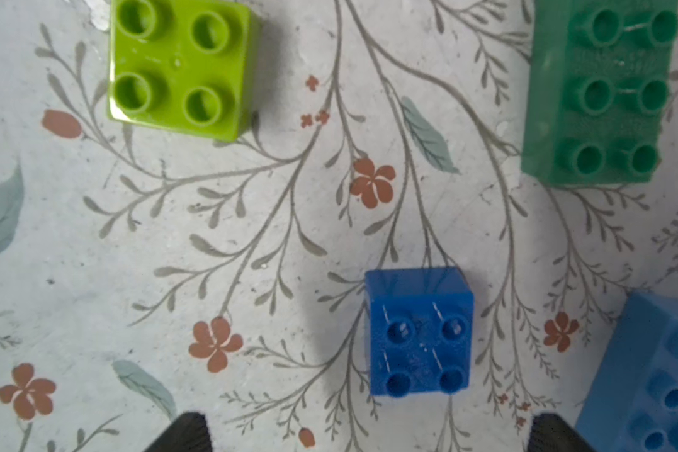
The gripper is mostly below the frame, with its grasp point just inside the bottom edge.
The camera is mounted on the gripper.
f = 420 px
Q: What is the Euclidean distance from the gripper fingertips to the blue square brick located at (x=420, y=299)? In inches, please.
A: Roughly 1.6 inches
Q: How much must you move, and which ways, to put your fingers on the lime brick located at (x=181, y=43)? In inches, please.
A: 1.8 inches to the left, then 2.9 inches up, then 1.8 inches forward
